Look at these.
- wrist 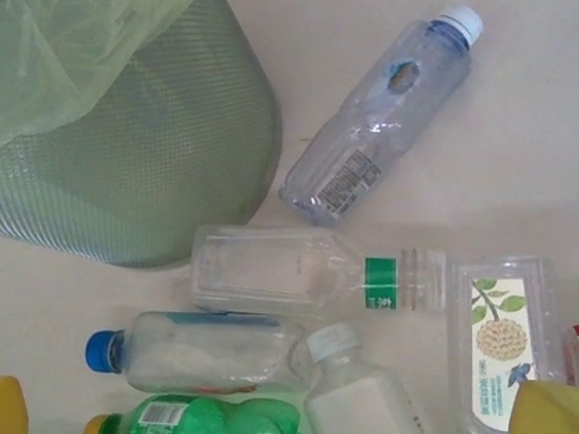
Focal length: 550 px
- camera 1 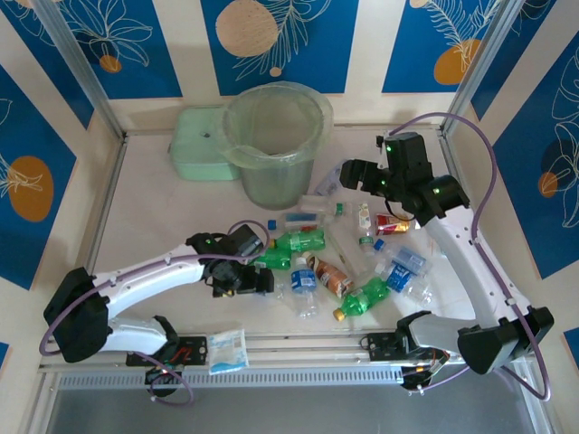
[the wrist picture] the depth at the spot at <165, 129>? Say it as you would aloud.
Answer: Thirty-one centimetres.
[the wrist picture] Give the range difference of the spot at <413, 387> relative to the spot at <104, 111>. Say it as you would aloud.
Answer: Ten centimetres.
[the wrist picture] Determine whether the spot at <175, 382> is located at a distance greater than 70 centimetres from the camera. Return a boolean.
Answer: False
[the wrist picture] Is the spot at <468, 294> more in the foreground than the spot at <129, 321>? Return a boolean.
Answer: True
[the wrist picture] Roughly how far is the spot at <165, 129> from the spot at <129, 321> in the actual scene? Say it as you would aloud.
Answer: Twenty centimetres.
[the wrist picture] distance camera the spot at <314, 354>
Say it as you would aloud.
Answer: Thirty-four centimetres.
